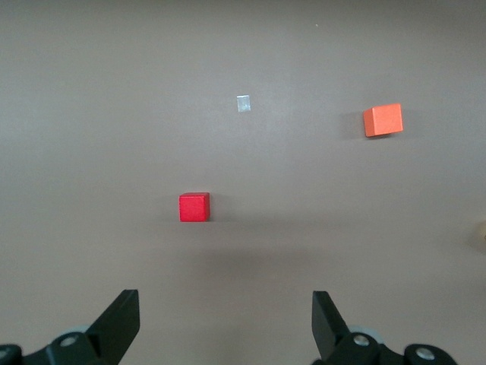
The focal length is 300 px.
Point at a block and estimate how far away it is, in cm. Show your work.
Position in the image: (383, 118)
Edges: (381, 106), (385, 134)
Size in the image = √((385 - 381)² + (134 - 106)²) = 28 px
Actual size ≈ 4.9 cm
Depth = focal length × actual size / size in the image = 300 × 4.9 / 28 = 52.5 cm
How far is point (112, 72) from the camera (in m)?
0.569
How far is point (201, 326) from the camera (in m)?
0.618
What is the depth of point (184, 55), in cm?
55.9
